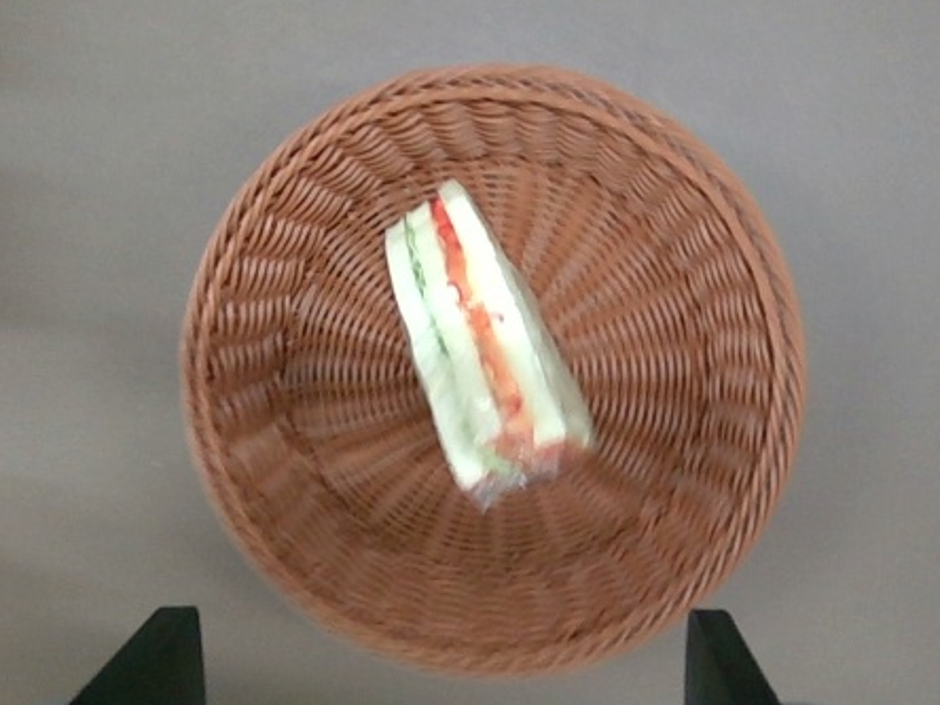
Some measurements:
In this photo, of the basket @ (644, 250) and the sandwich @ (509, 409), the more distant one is the basket.
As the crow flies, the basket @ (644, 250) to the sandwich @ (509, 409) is 14.0 cm.
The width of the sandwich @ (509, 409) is 5.7 cm.
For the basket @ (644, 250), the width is 28.9 cm.
